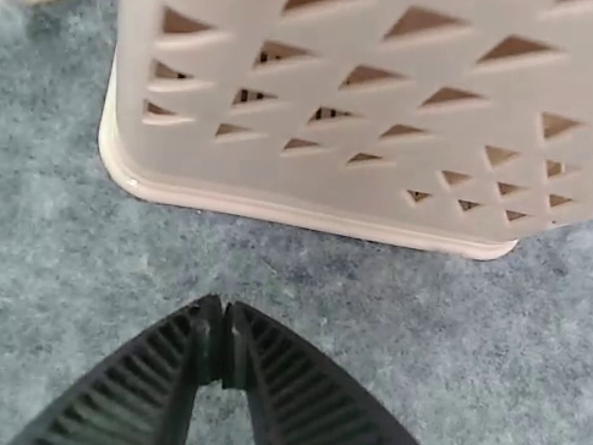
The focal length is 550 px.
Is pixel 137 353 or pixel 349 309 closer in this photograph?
pixel 137 353

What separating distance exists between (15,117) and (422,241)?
12.4 centimetres

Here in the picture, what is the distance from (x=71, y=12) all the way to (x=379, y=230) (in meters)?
0.113

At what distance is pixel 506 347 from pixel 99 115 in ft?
0.473

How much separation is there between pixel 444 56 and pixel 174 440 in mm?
76

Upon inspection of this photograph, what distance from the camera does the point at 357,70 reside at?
95mm

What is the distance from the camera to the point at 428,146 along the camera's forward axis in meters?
0.116

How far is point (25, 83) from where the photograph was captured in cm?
15.3

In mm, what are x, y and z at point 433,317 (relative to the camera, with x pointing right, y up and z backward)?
(43, -30, -175)

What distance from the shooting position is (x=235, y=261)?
0.159 metres

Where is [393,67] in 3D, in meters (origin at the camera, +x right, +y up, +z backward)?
(0.016, 0.025, -0.091)

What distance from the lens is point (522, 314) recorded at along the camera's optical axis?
0.185 m

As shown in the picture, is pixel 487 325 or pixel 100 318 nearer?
pixel 100 318

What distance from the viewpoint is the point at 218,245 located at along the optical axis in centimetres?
15.9

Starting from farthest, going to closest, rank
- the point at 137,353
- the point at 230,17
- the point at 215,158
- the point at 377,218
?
the point at 377,218 > the point at 215,158 > the point at 137,353 > the point at 230,17

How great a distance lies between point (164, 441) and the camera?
85 millimetres

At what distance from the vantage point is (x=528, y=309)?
0.186 m

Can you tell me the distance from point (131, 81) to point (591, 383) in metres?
0.171

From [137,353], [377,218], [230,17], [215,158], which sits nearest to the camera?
[230,17]

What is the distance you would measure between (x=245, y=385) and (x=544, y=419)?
11.1 centimetres

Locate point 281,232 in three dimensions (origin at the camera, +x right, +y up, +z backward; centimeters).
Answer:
(-0.4, -0.3, -16.6)

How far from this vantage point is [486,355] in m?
0.177

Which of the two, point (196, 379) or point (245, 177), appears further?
point (245, 177)
